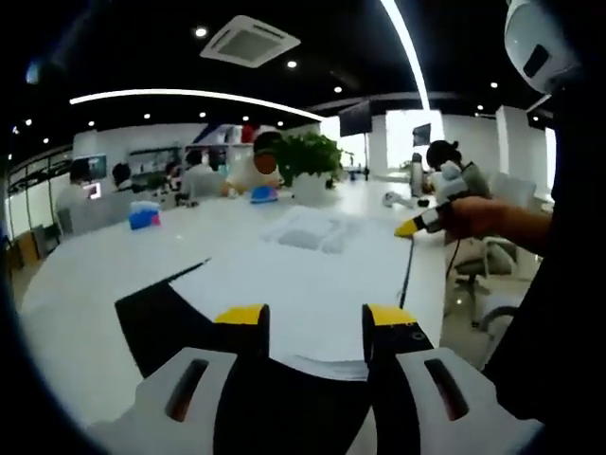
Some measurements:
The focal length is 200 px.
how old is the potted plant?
i can't tell the plant's age from a photo.
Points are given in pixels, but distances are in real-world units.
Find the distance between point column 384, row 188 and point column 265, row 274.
48.6 inches
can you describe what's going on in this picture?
it's a wide fisheye view of an office, looking over a big white table with papers spread on it and a gripper in the foreground. several people are sitting further back, and an arm reaches in from the right holding a device. the ceiling is dark with bright strip lights and small spotlights.
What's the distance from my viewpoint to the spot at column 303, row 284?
9.9 inches
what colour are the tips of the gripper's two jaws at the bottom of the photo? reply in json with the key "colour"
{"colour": "yellow"}
